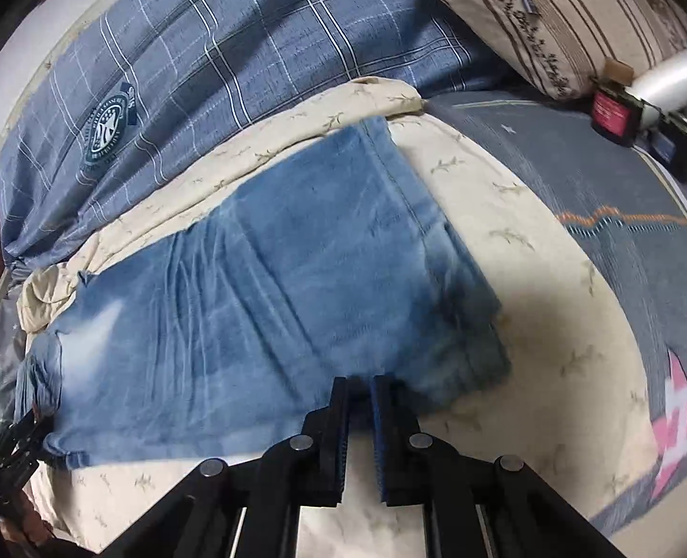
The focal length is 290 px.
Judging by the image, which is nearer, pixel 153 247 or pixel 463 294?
pixel 463 294

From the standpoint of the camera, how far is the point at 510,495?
48 mm

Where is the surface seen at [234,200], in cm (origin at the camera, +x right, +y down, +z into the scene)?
(-7.9, -5.8, 19.9)

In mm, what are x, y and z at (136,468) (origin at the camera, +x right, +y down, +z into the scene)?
(-160, 136, 145)

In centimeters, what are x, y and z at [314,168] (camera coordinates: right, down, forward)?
(-1.9, -7.2, 18.1)

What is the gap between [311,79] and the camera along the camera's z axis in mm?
315

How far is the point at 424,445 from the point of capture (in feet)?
0.230

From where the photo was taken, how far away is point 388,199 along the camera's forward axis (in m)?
0.160

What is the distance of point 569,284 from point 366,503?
0.147 meters

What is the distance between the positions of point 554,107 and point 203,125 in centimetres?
44.8

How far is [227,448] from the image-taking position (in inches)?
5.06

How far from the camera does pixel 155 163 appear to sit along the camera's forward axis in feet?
1.197

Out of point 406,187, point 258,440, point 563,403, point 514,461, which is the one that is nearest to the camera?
point 514,461

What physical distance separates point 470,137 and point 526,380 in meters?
0.194

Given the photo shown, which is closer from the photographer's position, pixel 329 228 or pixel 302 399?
pixel 302 399

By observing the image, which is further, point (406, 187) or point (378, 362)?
point (406, 187)

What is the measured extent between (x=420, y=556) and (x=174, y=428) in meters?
0.156

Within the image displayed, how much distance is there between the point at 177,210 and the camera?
0.304 meters

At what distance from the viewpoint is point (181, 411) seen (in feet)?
0.486

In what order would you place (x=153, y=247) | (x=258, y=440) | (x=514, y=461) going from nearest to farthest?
(x=514, y=461)
(x=258, y=440)
(x=153, y=247)

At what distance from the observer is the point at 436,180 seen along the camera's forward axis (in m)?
0.188

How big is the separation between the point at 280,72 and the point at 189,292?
0.313 m

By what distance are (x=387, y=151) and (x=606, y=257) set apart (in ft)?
0.482
